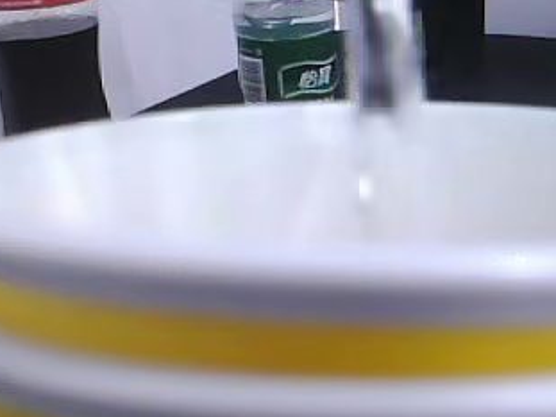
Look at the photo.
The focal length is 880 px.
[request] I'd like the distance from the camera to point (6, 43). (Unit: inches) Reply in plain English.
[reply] The distance between the lens and point (6, 43) is 16.7 inches.
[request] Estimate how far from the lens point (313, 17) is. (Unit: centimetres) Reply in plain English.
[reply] From the viewpoint of this photo, point (313, 17) is 47.2 centimetres away.
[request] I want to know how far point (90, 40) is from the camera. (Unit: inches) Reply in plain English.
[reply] In camera coordinates, point (90, 40) has a depth of 17.3 inches.
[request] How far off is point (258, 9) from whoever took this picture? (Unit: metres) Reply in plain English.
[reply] From the viewpoint of this photo, point (258, 9) is 0.465 metres away.
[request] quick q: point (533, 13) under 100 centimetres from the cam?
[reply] Yes
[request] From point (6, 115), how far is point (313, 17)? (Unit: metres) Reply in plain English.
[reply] Point (6, 115) and point (313, 17) sit about 0.164 metres from each other.
